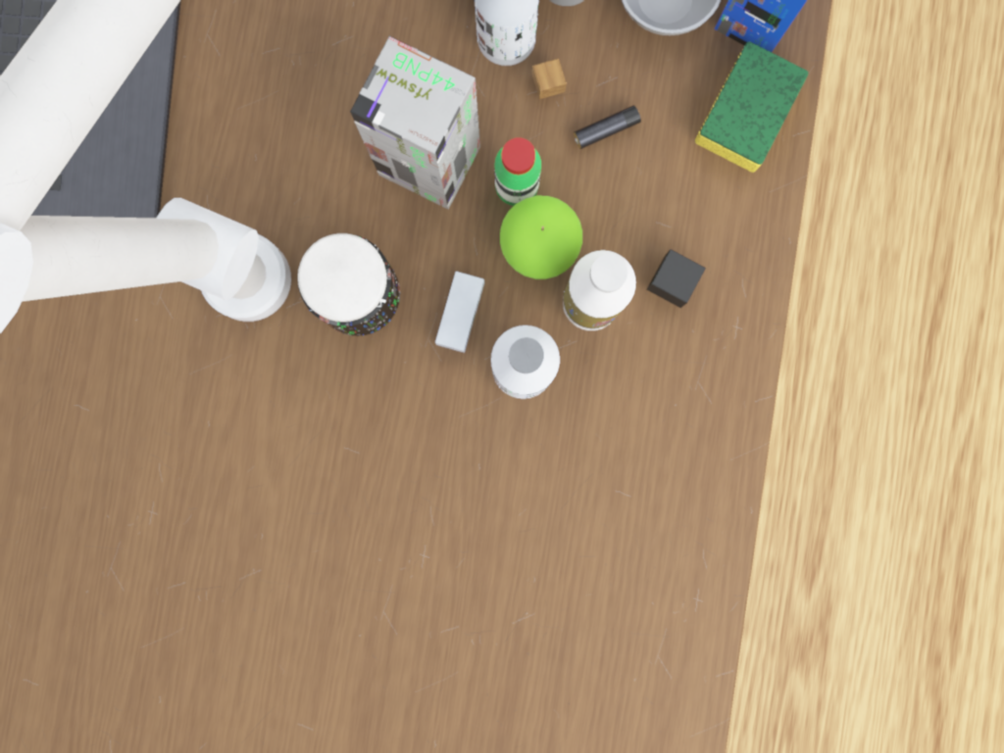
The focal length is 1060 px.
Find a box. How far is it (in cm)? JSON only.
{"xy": [419, 122], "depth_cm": 84.7}
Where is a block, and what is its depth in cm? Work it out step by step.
Location: (460, 312)
Endpoints: (449, 347), (470, 275)
Apparent span = sqrt((470 - 449)**2 + (347 - 275)**2) = 75 px
Real span ~ 7.2 cm
Distance = focal length * real span / apparent span = 1060 * 7.2 / 75 = 101.8 cm
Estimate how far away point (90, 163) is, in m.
1.036
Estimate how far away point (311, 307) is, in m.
0.928
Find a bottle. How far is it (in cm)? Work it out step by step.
Location: (517, 171)
Endpoints: (495, 171), (540, 171)
Apparent span = 540 - 495 = 45 px
Real span ~ 4.1 cm
Distance = focal length * real span / apparent span = 1060 * 4.1 / 45 = 96.6 cm
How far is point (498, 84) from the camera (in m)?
1.053
